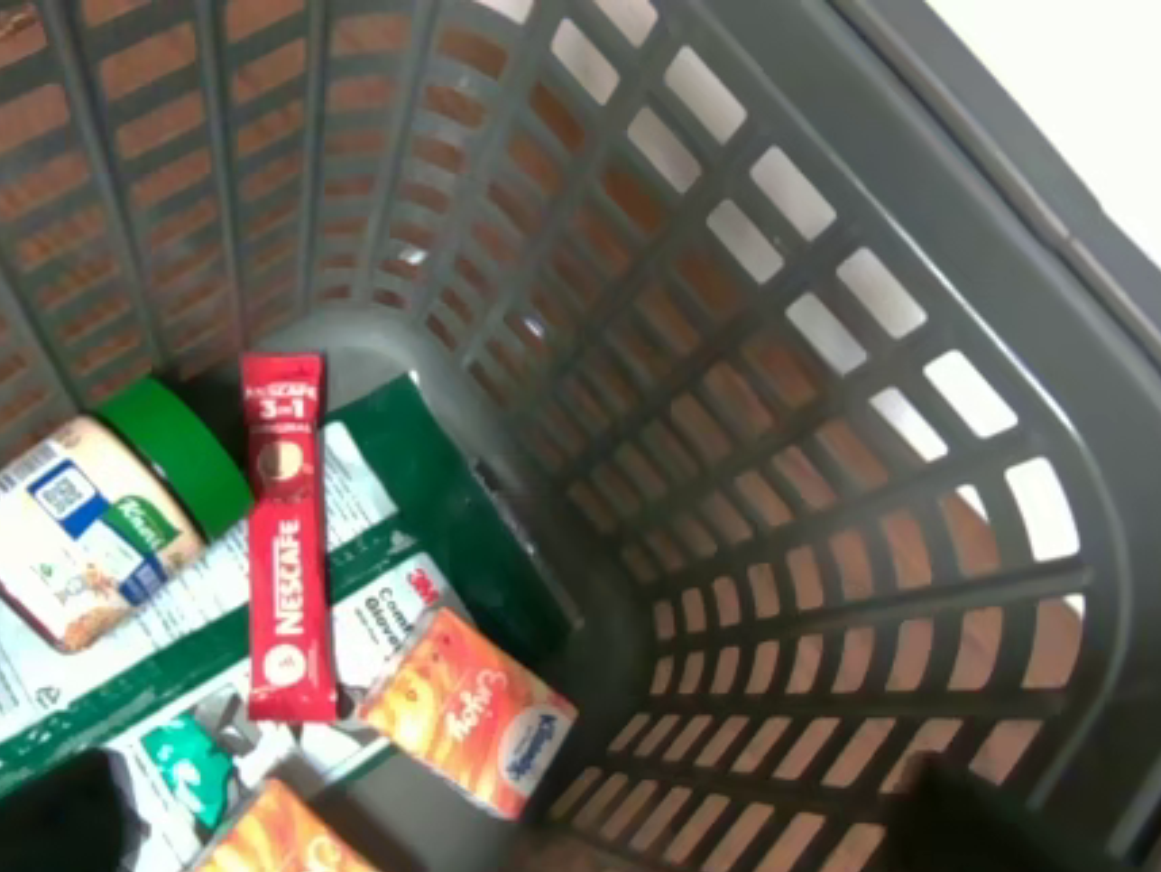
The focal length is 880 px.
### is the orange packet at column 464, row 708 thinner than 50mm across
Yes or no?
no

